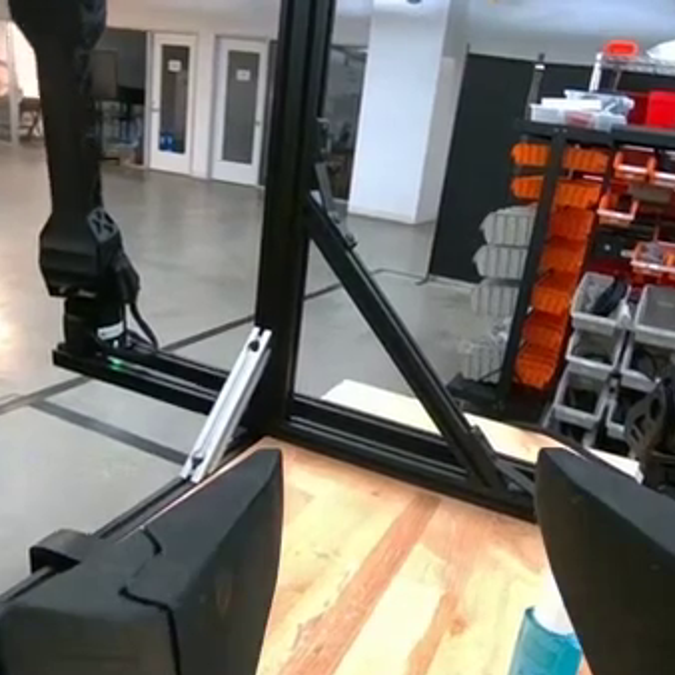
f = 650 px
To center on the white-capped blue bottle, the arm must translate right.
Relative to where the jaws point in the wrist view, the white-capped blue bottle is 0.203 meters down.
The approach-axis offset between the TCP and the white-capped blue bottle is 0.163 meters.
